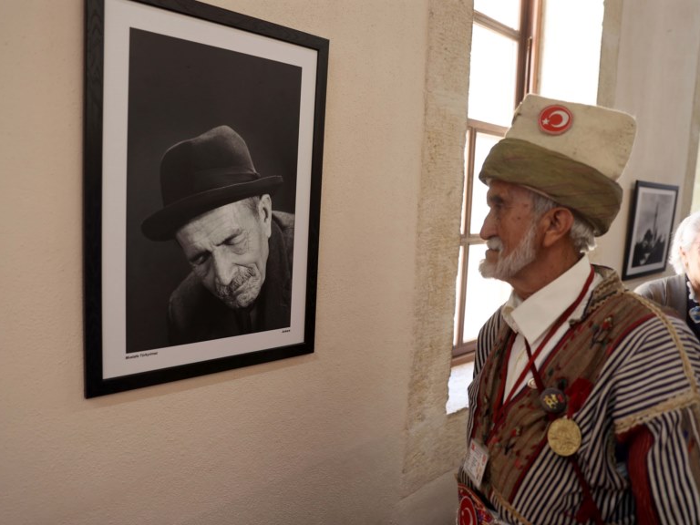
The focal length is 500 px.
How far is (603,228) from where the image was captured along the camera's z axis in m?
1.28

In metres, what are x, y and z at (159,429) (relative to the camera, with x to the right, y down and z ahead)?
(-0.57, 0.50, 1.49)

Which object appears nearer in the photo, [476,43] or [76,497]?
[76,497]

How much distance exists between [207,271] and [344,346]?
695 mm

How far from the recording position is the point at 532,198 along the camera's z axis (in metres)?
1.29

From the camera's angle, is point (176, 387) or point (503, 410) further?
point (176, 387)

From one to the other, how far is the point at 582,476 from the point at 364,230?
1159mm

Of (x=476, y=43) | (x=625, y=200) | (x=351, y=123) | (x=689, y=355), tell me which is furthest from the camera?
(x=625, y=200)

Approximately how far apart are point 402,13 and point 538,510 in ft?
5.83

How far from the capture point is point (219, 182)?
4.87 ft

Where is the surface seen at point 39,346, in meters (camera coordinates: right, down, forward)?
(-0.77, 0.21, 1.25)

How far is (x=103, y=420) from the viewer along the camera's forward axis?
1373 mm

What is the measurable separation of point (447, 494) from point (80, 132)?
90.2 inches

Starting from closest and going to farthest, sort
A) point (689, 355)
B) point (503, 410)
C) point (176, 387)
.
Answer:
point (689, 355)
point (503, 410)
point (176, 387)

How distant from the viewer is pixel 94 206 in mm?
1258

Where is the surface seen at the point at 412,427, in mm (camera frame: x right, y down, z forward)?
(289, 760, 2292)

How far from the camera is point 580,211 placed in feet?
4.05

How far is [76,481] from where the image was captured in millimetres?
1340

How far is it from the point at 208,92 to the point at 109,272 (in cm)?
57

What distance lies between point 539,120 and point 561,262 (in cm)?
37

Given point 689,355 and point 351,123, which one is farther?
point 351,123

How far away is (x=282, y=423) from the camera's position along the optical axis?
5.88 ft

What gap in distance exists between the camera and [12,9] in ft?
3.72
